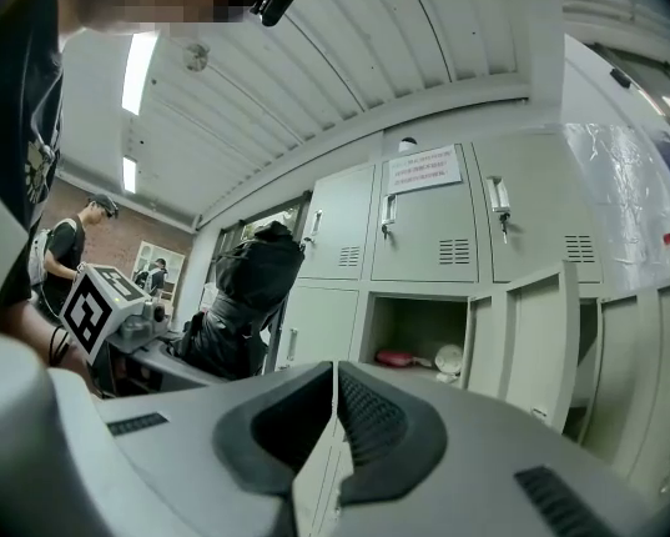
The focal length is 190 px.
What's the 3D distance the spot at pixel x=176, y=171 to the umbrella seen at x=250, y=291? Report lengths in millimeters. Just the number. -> 3620
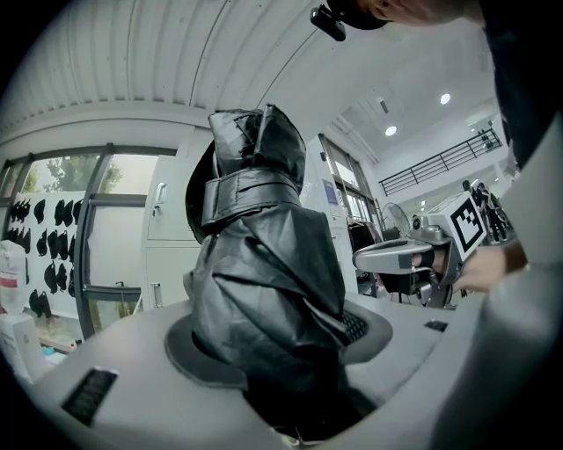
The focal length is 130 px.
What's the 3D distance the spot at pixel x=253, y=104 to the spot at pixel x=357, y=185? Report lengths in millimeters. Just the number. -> 4049
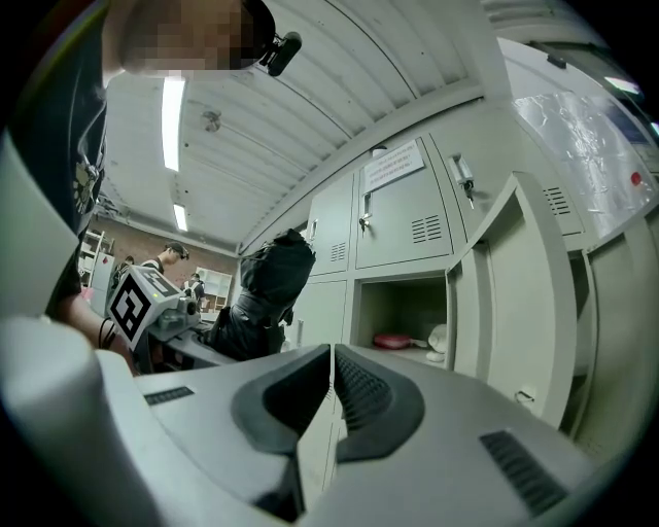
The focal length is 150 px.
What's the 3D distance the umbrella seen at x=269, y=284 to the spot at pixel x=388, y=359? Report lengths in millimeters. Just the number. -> 142
